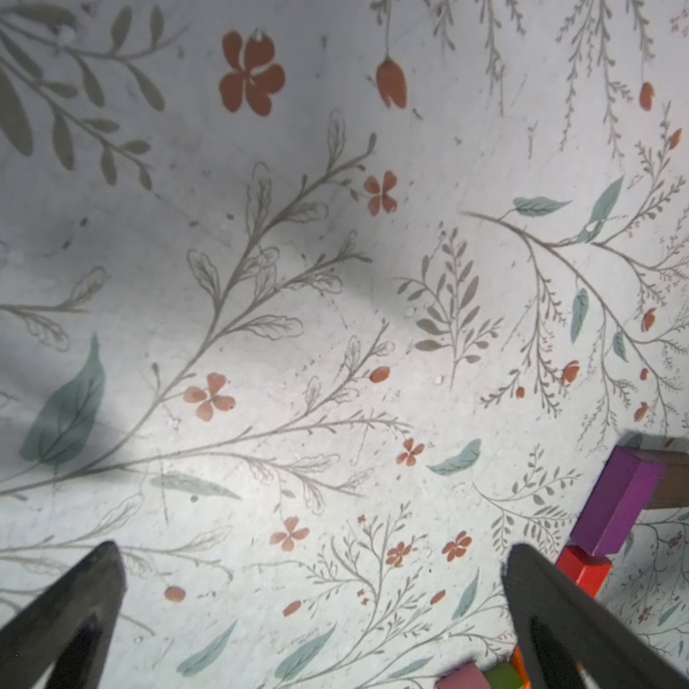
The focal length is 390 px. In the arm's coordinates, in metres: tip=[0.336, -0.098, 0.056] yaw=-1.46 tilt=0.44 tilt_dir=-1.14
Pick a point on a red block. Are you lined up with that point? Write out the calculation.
Red block: pixel (587, 570)
Going straight down, the gripper lands at: (268, 467)
Gap right in the image ≈ 0.178 m
Gap up in the image ≈ -0.106 m
Image right, in the arm's axes = (cos(yaw), sin(yaw)) = (cos(-1.46), sin(-1.46)) = (0.111, -0.994)
Image up, in the arm's axes = (-sin(yaw), cos(yaw)) = (0.994, 0.111)
Move = gap right * image right + gap up * image up = 0.178 * (0.111, -0.994) + (-0.106) * (0.994, 0.111) = (-0.086, -0.189) m
Goal = tip + move = (0.336, -0.098) + (-0.086, -0.189) = (0.250, -0.287) m
Length of the move = sqrt((-0.086)^2 + (-0.189)^2) = 0.208 m
Lined up (within 0.02 m)? 0.208 >= 0.02, so no
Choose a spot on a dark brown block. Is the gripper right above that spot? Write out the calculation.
Dark brown block: pixel (686, 472)
Going straight down, the gripper lands at: (268, 467)
Gap right in the image ≈ 0.248 m
Gap up in the image ≈ -0.063 m
Image right, in the arm's axes = (cos(yaw), sin(yaw)) = (cos(-1.46), sin(-1.46)) = (0.111, -0.994)
Image up, in the arm's axes = (-sin(yaw), cos(yaw)) = (0.994, 0.111)
Move = gap right * image right + gap up * image up = 0.248 * (0.111, -0.994) + (-0.063) * (0.994, 0.111) = (-0.035, -0.254) m
Goal = tip + move = (0.336, -0.098) + (-0.035, -0.254) = (0.301, -0.352) m
Length of the move = sqrt((-0.035)^2 + (-0.254)^2) = 0.256 m
Lined up (within 0.02 m)? 0.256 >= 0.02, so no
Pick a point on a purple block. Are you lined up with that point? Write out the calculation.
Purple block: pixel (629, 479)
Going straight down, the gripper lands at: (268, 467)
Gap right in the image ≈ 0.193 m
Gap up in the image ≈ -0.054 m
Image right, in the arm's axes = (cos(yaw), sin(yaw)) = (cos(-1.46), sin(-1.46)) = (0.111, -0.994)
Image up, in the arm's axes = (-sin(yaw), cos(yaw)) = (0.994, 0.111)
Move = gap right * image right + gap up * image up = 0.193 * (0.111, -0.994) + (-0.054) * (0.994, 0.111) = (-0.032, -0.198) m
Goal = tip + move = (0.336, -0.098) + (-0.032, -0.198) = (0.304, -0.296) m
Length of the move = sqrt((-0.032)^2 + (-0.198)^2) = 0.201 m
Lined up (within 0.02 m)? 0.201 >= 0.02, so no
